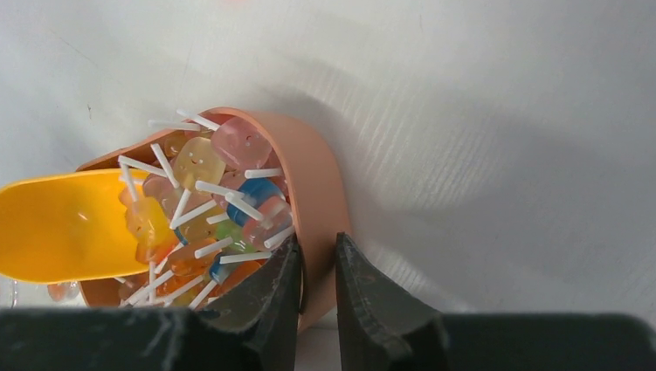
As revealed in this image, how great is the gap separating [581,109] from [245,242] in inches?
4.98

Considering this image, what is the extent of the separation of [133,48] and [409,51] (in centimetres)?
20.0

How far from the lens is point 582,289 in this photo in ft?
0.415

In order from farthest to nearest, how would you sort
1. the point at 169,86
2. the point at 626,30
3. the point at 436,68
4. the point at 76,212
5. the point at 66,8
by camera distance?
1. the point at 66,8
2. the point at 169,86
3. the point at 76,212
4. the point at 436,68
5. the point at 626,30

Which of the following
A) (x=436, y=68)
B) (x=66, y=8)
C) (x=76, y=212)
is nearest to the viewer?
(x=436, y=68)

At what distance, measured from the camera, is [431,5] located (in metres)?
0.146

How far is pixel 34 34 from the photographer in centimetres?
34.2

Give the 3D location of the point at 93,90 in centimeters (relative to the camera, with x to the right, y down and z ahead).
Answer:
(-18.5, -7.5, 29.3)

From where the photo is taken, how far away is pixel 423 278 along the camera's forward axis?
0.157m

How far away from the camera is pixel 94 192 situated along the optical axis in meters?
0.198

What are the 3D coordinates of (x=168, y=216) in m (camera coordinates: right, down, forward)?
(-0.071, 0.014, 0.166)

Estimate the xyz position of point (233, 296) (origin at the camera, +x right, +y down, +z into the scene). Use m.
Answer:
(-0.022, 0.025, 0.085)

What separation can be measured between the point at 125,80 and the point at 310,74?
6.39 inches

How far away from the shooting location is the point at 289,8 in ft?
0.598

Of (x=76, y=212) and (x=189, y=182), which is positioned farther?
(x=76, y=212)

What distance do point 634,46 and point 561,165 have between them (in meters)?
0.039

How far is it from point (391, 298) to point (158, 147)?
132 millimetres

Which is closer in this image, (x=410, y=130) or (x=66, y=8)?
(x=410, y=130)

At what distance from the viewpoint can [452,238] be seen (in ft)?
0.489

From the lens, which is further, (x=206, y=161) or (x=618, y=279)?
(x=206, y=161)

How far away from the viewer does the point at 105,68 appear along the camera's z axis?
0.280 meters

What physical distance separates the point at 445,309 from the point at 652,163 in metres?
0.085

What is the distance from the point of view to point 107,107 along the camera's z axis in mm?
283
